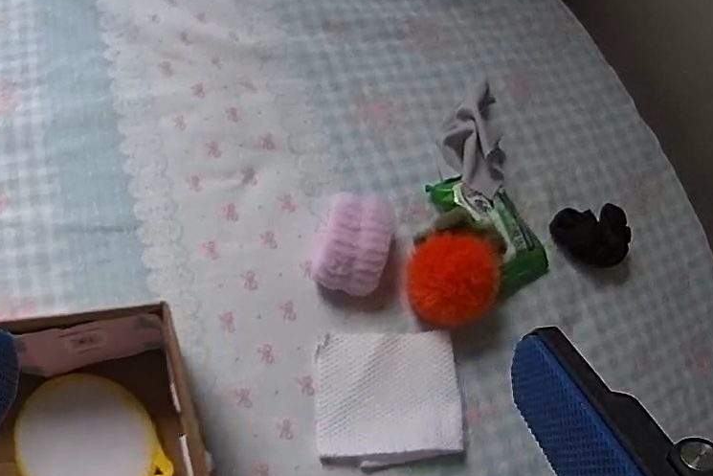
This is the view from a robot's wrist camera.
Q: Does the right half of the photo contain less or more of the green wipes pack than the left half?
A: more
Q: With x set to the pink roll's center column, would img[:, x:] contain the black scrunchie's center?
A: yes
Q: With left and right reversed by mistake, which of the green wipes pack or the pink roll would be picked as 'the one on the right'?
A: the pink roll
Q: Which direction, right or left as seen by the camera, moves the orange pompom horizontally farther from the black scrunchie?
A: left
